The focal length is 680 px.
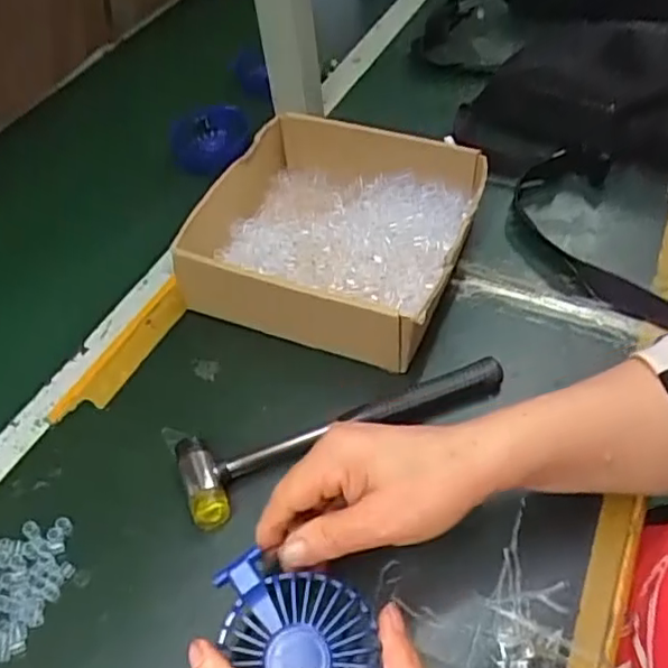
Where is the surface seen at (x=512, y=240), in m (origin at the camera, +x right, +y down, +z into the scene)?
(0.159, -0.083, 0.602)

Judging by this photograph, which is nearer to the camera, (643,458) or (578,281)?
(643,458)

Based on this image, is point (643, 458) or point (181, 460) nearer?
point (643, 458)

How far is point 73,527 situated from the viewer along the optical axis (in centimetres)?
44.3

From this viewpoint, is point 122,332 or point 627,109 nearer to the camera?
point 122,332

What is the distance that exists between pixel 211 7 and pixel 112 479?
1.108 ft

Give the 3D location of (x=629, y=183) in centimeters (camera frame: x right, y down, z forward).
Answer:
(27.3, -13.9, 62.4)

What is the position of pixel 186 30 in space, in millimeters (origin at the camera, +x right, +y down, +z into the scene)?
(-122, -251, 559)

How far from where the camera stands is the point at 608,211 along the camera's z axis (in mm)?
619

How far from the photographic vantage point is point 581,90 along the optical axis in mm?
692

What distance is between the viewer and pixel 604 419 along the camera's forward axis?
0.379 m

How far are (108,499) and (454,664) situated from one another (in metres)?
0.246

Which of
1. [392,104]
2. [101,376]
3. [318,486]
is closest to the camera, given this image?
[318,486]

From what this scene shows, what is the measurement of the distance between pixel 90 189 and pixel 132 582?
0.474m

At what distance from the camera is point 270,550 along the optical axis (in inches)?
14.85

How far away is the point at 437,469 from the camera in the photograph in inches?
13.94

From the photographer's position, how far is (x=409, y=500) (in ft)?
1.144

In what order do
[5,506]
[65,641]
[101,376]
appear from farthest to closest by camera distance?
[101,376], [5,506], [65,641]

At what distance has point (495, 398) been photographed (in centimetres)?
49.8

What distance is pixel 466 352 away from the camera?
50.9cm

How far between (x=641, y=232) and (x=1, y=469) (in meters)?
0.552

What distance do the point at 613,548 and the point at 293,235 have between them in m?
0.347

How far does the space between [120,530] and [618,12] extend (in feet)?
2.696
